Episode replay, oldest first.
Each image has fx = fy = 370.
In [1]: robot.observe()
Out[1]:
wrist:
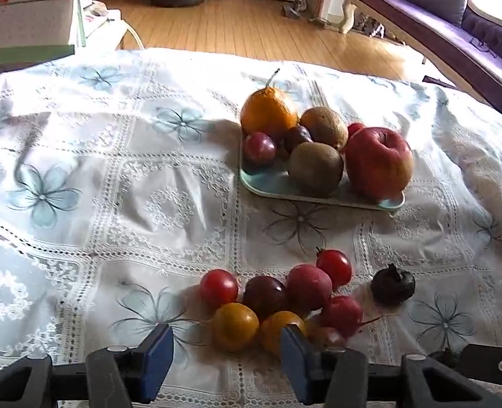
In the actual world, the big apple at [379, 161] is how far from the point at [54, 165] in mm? Around 337 millimetres
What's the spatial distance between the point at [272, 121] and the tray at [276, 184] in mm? Around 74 millimetres
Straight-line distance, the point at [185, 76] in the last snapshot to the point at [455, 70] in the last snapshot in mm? Around 1291 millimetres
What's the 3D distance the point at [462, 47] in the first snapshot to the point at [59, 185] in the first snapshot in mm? Around 1553 millimetres
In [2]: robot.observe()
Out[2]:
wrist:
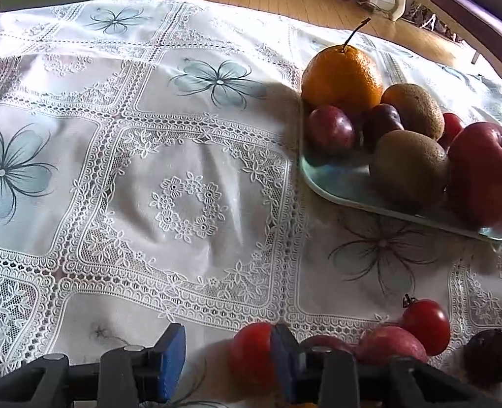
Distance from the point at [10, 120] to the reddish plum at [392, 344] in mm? Around 292 millimetres
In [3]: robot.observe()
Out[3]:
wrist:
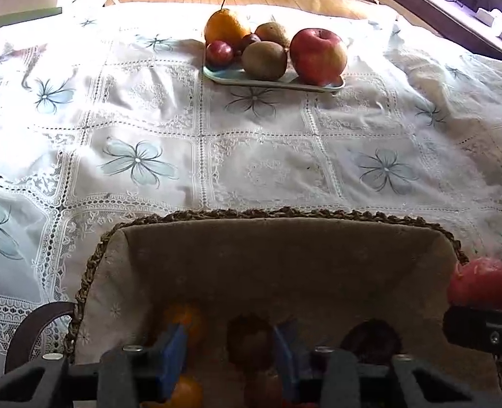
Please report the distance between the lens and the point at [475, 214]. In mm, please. Around 351 millimetres
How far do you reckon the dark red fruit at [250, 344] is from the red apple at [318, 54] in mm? Around 353 millimetres
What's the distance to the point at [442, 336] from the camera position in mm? Around 214 millimetres
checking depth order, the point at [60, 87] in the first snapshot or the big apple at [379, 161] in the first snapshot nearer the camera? The big apple at [379, 161] in the first snapshot
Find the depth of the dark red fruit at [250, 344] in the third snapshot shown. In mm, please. Around 230 millimetres
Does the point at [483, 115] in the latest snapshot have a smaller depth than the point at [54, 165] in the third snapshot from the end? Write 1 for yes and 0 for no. 0
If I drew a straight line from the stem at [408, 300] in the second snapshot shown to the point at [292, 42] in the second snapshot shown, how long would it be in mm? Around 317 millimetres
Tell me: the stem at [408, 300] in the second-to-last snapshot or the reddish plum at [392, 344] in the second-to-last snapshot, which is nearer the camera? The reddish plum
